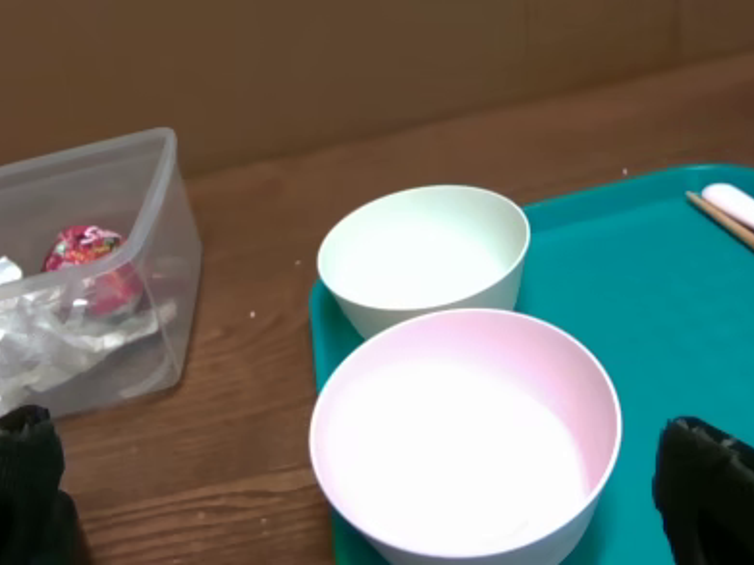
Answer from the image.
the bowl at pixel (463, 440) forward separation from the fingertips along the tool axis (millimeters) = 134
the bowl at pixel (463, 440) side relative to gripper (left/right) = right
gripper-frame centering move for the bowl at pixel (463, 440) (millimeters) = 46 right, then 137 down
